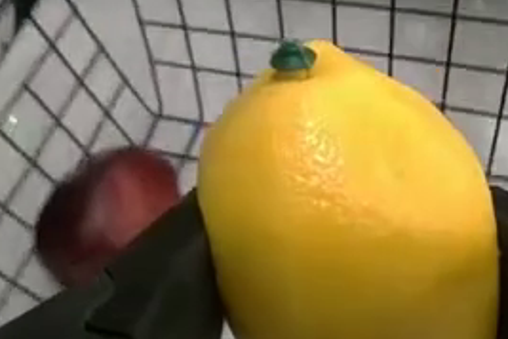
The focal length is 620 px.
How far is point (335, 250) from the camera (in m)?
0.077
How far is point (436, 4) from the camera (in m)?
0.389
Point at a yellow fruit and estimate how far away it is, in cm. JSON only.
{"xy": [349, 212], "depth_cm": 7.7}
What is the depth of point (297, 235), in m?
0.077
